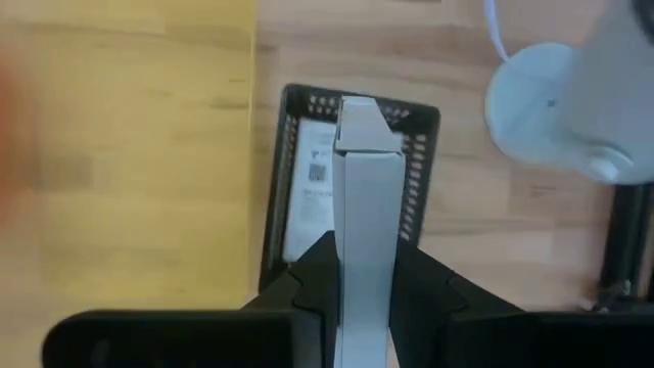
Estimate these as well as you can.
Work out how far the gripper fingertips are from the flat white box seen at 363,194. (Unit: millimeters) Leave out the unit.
37

